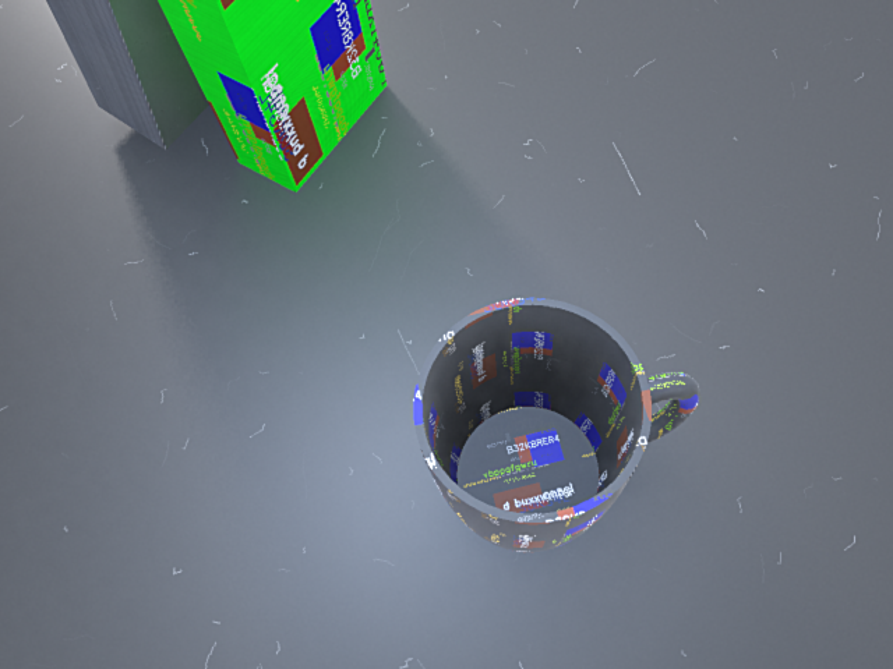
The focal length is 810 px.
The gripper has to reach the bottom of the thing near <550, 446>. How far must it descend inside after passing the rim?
0.090 m
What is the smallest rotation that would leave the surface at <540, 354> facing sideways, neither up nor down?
3 degrees
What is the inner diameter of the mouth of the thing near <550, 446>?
0.075 m
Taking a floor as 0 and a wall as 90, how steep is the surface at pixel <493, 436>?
0 degrees
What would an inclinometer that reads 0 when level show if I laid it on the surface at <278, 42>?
90 degrees
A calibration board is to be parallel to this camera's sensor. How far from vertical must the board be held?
65 degrees
